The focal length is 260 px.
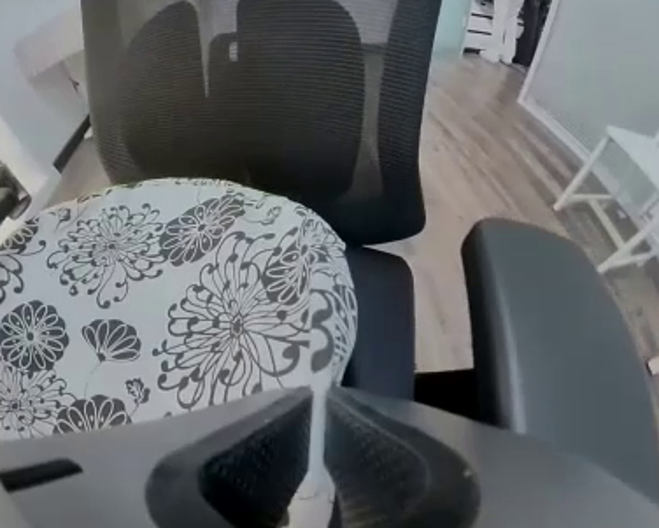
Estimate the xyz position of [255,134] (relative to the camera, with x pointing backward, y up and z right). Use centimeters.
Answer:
(-27.8, 14.9, -8.4)

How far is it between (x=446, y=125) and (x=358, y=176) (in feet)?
4.302

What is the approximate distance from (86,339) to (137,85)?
299 mm

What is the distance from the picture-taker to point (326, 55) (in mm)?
214

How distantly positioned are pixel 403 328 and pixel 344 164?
19.3cm

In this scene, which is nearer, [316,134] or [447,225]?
[316,134]

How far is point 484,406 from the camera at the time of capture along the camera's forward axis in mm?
86

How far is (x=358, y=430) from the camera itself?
0.264 ft

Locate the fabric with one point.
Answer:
(300, 520)

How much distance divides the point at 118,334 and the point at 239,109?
25.5 cm

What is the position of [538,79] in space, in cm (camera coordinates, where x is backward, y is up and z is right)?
(-123.9, 116.6, 135.3)

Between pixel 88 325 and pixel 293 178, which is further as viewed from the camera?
pixel 293 178

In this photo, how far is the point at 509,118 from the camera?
132.1 centimetres

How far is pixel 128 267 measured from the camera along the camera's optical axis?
208 mm

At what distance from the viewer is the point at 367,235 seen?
0.358 meters

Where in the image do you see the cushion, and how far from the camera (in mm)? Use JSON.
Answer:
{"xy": [165, 300], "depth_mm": 191}

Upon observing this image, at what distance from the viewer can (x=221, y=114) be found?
26.7cm

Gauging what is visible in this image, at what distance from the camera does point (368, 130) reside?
25.2 centimetres

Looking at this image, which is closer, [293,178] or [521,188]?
[293,178]
